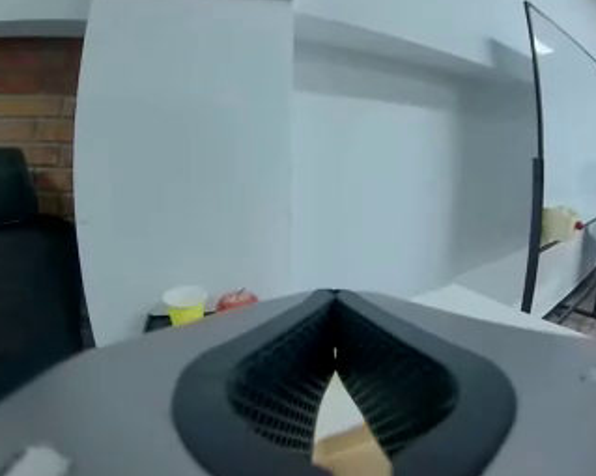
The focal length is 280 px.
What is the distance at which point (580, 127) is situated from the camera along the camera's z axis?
2.591 ft

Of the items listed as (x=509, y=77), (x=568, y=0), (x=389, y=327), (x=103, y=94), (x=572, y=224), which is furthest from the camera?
(x=568, y=0)

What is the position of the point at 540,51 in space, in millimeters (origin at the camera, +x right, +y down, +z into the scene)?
(837, -591, 609)

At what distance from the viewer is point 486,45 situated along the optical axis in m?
0.703

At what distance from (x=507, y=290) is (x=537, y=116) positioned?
2.861ft

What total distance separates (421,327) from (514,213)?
4.557 feet

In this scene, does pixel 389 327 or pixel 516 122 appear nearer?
pixel 389 327

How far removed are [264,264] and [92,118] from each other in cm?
41.6

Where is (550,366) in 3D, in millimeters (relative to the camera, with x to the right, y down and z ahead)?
(56, 35, 52)

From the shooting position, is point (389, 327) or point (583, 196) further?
point (583, 196)

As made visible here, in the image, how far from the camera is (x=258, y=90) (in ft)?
1.621

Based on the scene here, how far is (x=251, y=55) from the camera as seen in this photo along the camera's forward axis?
47.1cm

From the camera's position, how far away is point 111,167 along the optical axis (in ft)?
1.473

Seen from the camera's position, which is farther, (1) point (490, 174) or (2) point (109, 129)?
(1) point (490, 174)

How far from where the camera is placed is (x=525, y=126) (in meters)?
1.003

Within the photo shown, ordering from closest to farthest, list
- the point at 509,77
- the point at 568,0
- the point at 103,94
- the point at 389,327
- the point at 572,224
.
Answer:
the point at 389,327
the point at 103,94
the point at 572,224
the point at 509,77
the point at 568,0

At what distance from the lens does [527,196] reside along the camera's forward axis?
3.628 feet

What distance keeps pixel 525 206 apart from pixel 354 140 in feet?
3.345

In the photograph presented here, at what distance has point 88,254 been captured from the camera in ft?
1.537

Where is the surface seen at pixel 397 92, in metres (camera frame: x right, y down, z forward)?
(0.304, -0.439, 0.749)

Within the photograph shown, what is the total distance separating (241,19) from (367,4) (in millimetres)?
350

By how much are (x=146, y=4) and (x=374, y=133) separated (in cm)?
65.6

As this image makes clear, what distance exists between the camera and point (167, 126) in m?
0.460
